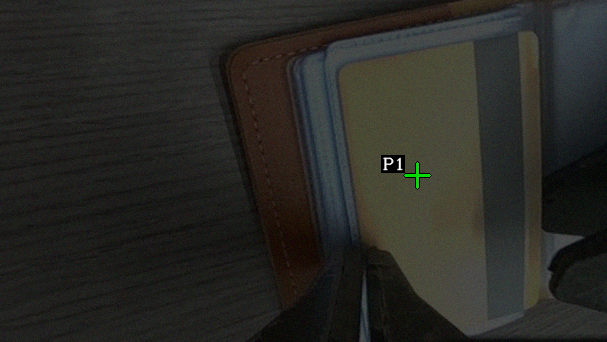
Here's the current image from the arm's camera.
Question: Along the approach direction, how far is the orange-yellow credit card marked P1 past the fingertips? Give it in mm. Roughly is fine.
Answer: 15 mm in the pointing direction.

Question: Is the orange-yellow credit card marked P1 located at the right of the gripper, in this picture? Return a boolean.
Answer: True

